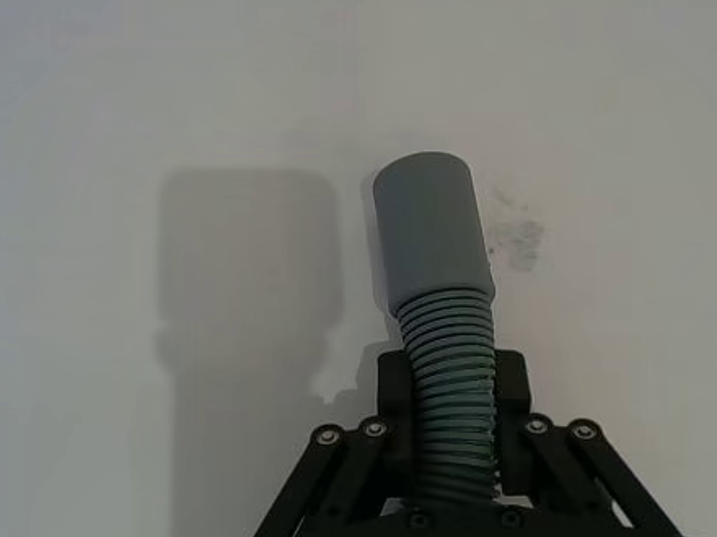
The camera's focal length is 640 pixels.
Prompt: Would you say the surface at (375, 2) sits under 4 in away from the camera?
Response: no

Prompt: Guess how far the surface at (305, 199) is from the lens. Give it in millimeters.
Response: 183 mm

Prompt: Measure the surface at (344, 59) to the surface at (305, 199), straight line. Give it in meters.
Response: 0.049 m

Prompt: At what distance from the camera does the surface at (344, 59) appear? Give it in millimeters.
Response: 200 mm

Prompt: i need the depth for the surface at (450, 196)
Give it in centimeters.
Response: 17.4 cm

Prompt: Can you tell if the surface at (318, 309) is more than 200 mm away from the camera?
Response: no

